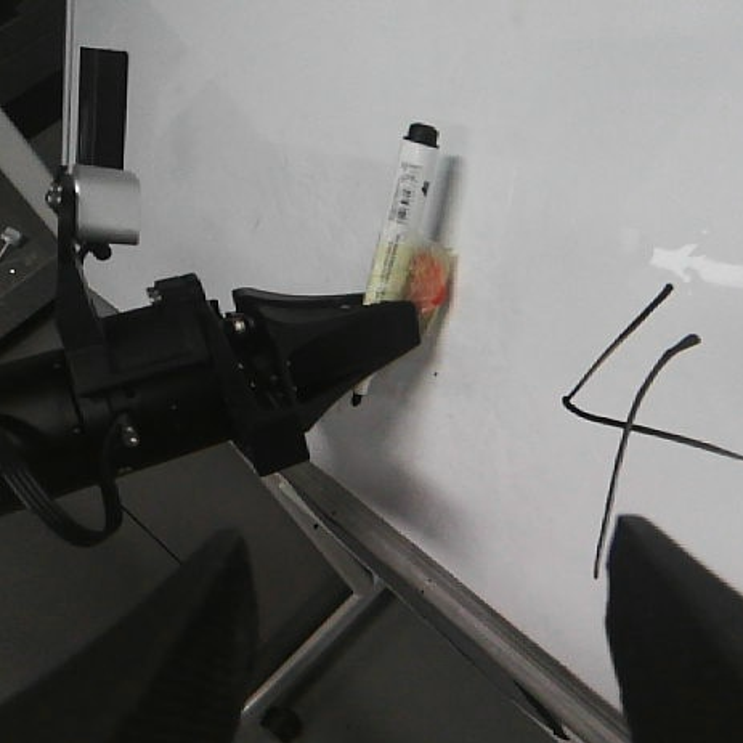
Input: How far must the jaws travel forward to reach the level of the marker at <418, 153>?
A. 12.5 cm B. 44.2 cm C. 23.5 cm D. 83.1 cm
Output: C
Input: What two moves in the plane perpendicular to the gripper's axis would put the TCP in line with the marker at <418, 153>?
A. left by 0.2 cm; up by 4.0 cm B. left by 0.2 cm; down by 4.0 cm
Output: A
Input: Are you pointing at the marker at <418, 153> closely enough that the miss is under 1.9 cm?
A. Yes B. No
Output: B
